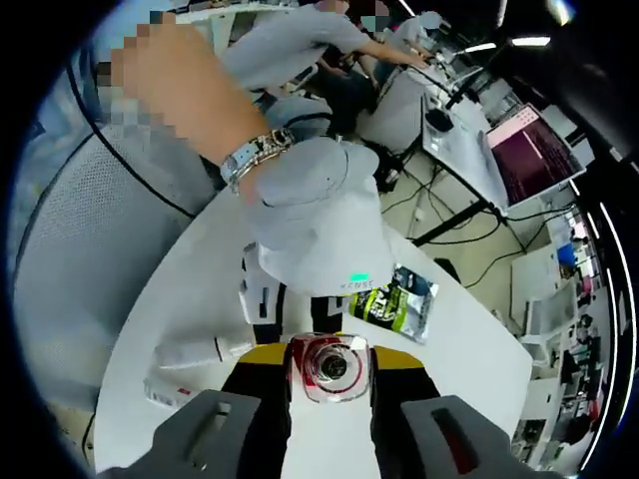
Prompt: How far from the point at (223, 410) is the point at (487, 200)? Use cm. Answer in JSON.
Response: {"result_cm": 49.5}

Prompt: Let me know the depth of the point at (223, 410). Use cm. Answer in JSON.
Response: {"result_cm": 4.5}

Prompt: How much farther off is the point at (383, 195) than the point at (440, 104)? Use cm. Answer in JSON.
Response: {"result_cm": 112.9}

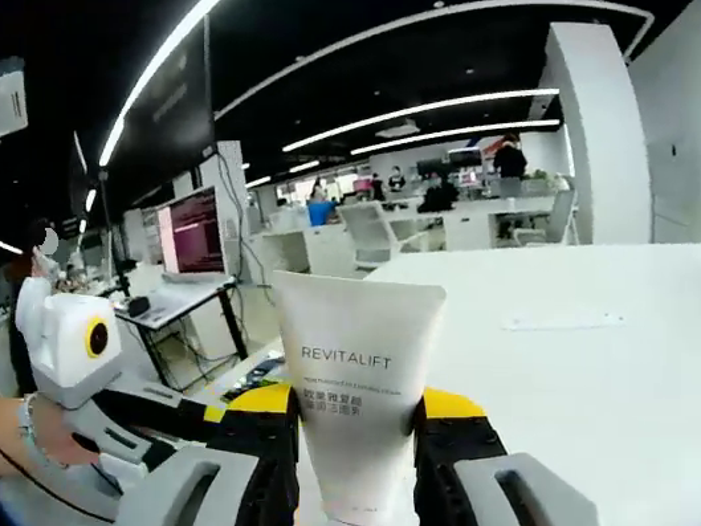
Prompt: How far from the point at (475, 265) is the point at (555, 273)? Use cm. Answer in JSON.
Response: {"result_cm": 27.9}

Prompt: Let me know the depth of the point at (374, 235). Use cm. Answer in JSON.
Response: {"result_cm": 209.9}

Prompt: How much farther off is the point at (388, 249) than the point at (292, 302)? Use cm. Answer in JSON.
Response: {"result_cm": 198.8}

